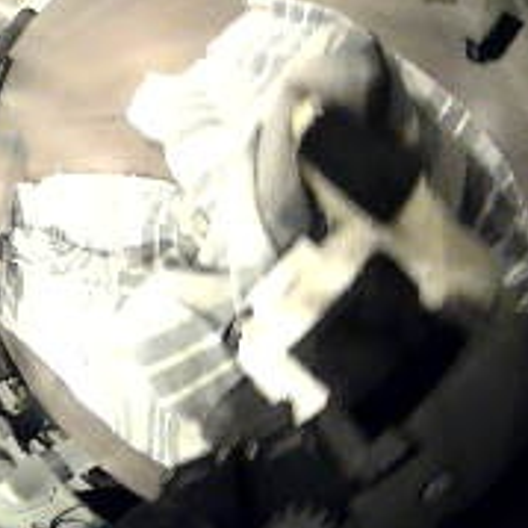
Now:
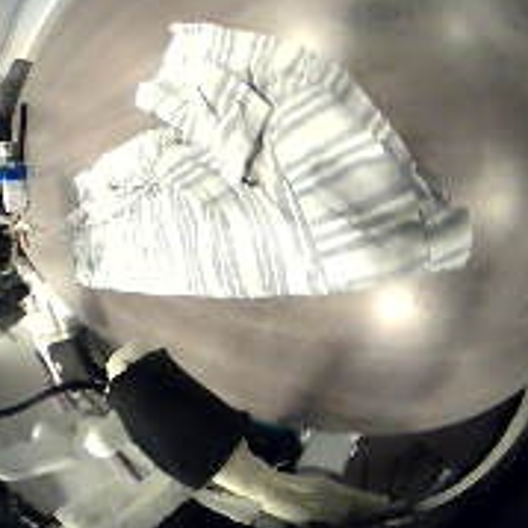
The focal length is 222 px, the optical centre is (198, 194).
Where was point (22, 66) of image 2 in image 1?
[27, 16]
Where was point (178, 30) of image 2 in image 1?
[259, 2]
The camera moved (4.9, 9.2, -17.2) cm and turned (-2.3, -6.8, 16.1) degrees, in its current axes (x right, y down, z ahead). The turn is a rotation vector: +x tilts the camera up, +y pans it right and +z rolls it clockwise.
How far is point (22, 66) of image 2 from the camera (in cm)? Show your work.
Match in image 1: (27, 16)
Lens distortion: too large to triangulate
Depth by eye ≈ 121.7 cm
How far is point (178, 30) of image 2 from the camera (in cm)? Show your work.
Match in image 1: (259, 2)
Lens distortion: too large to triangulate
Depth by eye ≈ 29.4 cm
